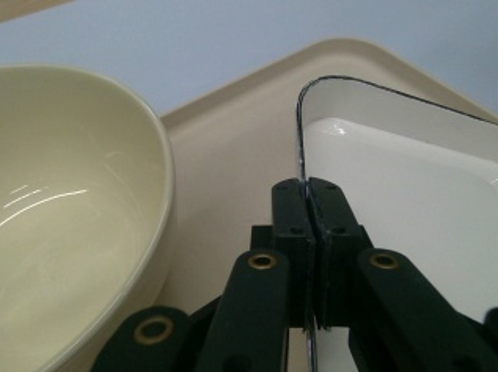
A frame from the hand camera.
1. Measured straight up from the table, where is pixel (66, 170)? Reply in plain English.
Its height is 0.018 m.
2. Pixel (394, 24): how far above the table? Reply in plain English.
Its height is 0.000 m.
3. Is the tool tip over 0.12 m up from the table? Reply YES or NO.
NO.
